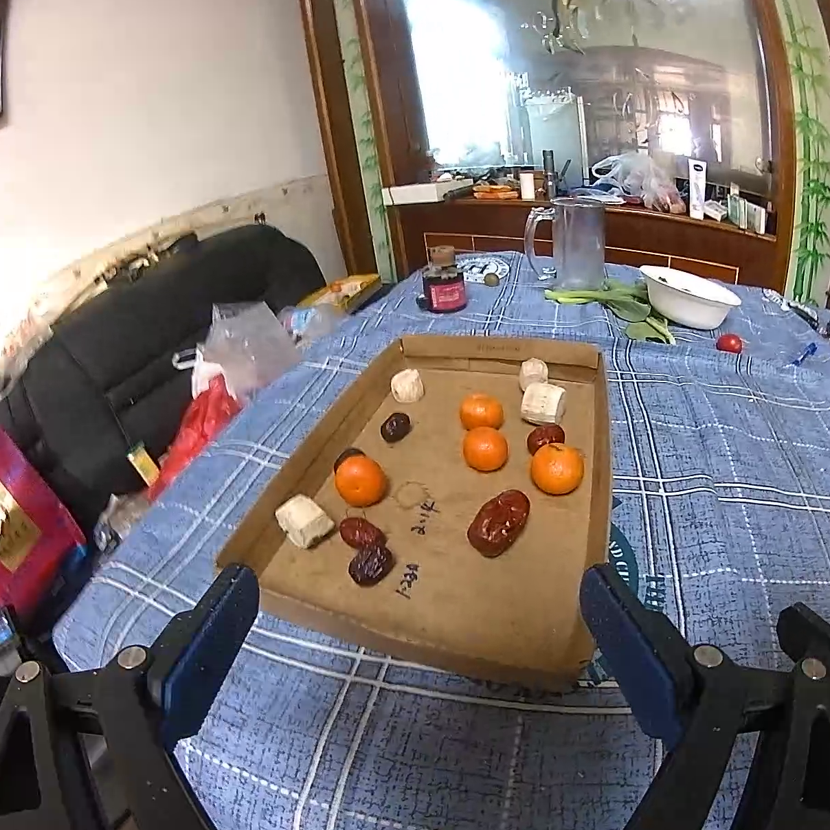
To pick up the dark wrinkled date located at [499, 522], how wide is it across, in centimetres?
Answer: Somewhere near 2.7 centimetres.
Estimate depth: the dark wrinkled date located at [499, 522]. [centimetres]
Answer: It's about 23.3 centimetres away.
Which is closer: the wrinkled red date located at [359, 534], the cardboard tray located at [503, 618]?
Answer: It's the cardboard tray.
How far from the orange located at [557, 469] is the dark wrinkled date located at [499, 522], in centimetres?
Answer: Just about 5.8 centimetres.
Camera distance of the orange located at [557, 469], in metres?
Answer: About 0.260 metres.
